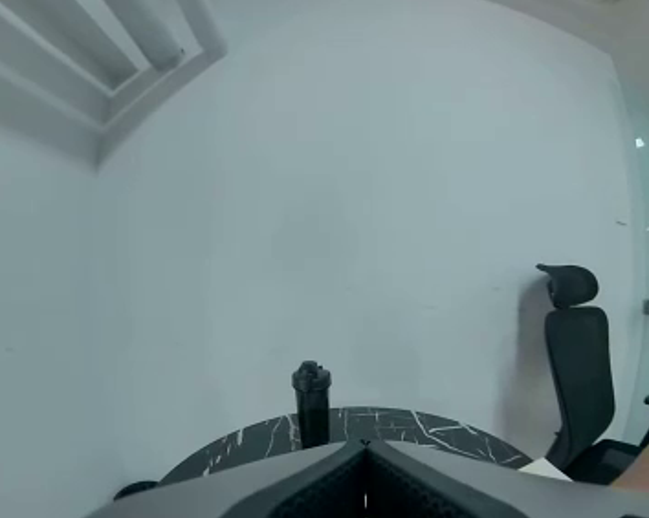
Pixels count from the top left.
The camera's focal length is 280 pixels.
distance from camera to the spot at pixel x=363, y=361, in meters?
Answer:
~0.949 meters
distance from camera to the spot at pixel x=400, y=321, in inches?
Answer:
~37.4 inches
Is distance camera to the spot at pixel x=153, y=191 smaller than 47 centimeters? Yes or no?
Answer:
no
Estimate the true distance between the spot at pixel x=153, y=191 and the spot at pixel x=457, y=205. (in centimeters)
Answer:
~116.0 centimeters
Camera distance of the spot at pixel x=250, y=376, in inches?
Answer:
~38.3 inches
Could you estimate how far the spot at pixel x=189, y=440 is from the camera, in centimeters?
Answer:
~96.8 centimeters
